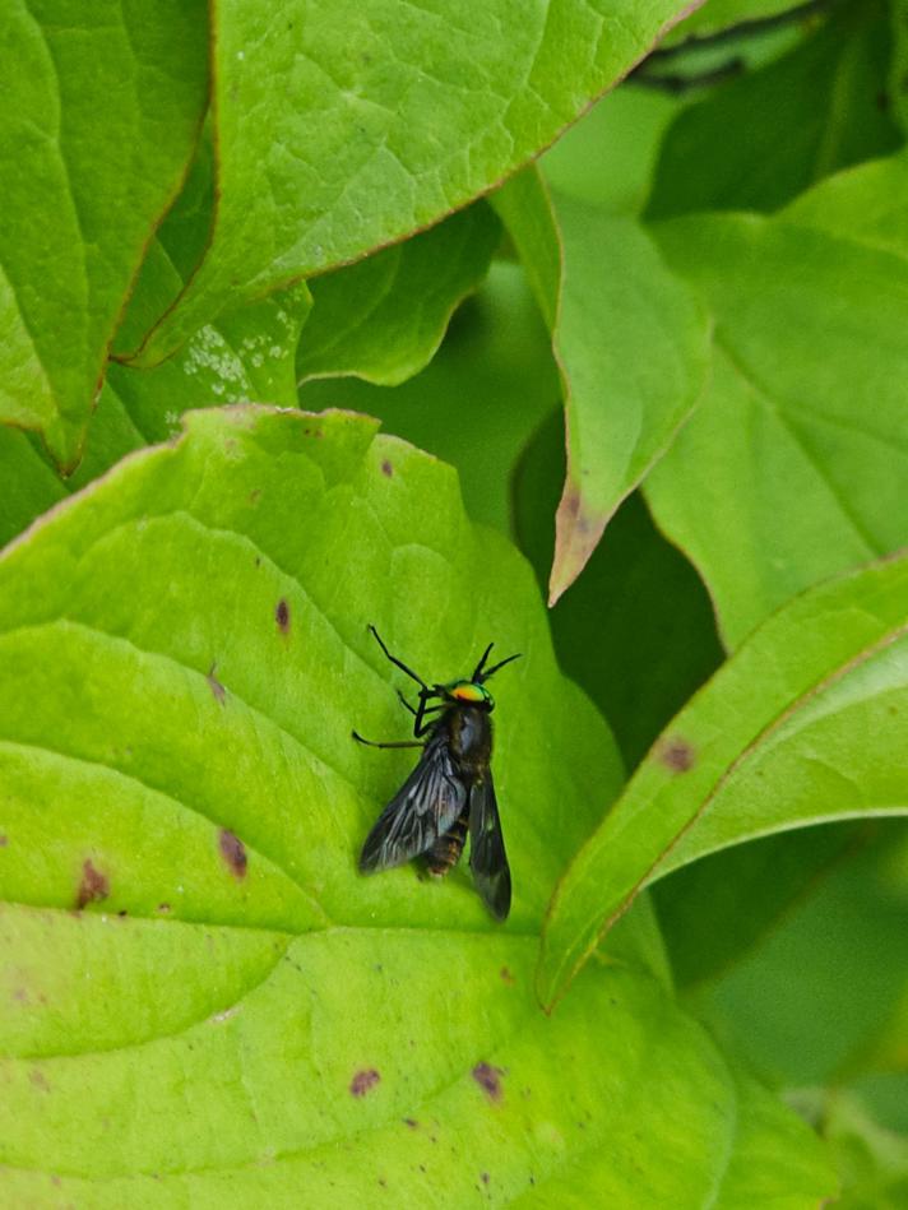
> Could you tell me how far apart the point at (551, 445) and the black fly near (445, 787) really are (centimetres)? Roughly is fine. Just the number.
3
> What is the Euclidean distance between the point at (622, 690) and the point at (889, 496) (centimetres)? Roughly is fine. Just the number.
2
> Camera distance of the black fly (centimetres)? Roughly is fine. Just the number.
12
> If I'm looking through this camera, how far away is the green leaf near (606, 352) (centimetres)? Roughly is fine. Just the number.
12
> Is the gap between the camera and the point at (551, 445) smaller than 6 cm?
No.
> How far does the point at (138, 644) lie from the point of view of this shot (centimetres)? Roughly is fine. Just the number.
9
